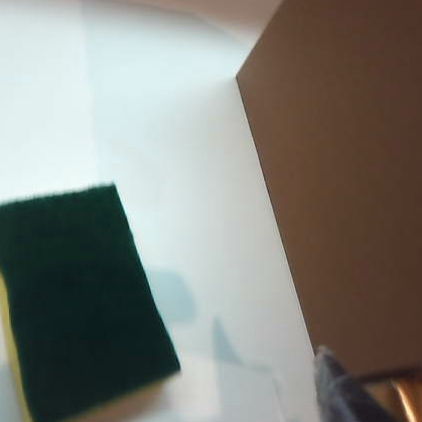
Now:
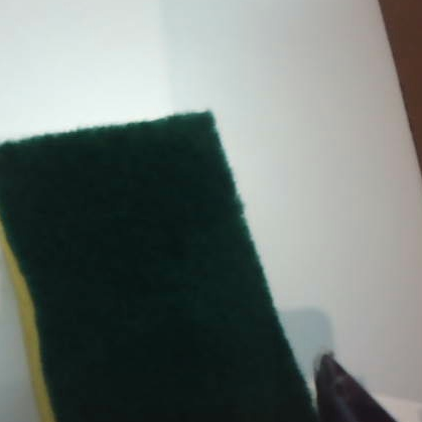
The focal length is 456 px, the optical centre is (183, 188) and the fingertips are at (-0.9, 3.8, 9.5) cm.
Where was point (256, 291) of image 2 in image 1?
[139, 284]
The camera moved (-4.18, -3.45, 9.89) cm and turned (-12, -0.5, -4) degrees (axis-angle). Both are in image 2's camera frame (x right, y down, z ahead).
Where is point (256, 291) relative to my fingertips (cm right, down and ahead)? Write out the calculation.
In image 1: (139, 284)
Lens distortion: small
Without the rotation = (139, 284) rotated by (12, 0.5, 4) degrees = (141, 184)
Disparity in x = 141 - 256 = -115 px
Pixels from centre = 141 - 183 = -42 px
Depth = (focal length × move right - pixels from centre × move ahead) / disparity = (456 × (-4.18) - (-42) × 9.89) / (-115) = (-1906.08 - (-415.38)) / (-115) = -1490.7 / (-115) = 13.0 cm
Right of the camera = (x - centre x) × depth / focal length = (256 - 183) × 13.0 / 456 = 2.1 cm
Down from the camera = (y - centre y) × depth / focal length = (291 - 188) × 13.0 / 456 = 2.9 cm
From the fingertips = (right, down, depth) - fingertips = (2.1, 2.9, 13.0) - (-0.9, 3.8, 9.5) = (3.0, -0.9, 3.5) cm
Between the fingers? no
